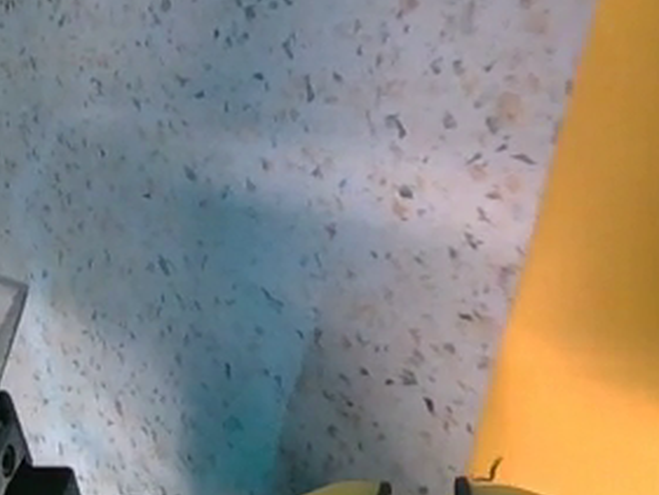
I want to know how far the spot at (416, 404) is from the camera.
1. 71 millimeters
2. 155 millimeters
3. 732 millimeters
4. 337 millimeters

2.

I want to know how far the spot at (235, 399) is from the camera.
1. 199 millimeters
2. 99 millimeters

1.

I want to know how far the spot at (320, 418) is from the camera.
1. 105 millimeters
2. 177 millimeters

2.

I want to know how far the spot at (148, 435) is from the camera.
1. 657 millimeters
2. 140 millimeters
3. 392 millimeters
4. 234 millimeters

4.

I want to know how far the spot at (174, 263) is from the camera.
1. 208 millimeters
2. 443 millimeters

1.

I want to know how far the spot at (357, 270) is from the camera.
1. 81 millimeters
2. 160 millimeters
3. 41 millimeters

2.

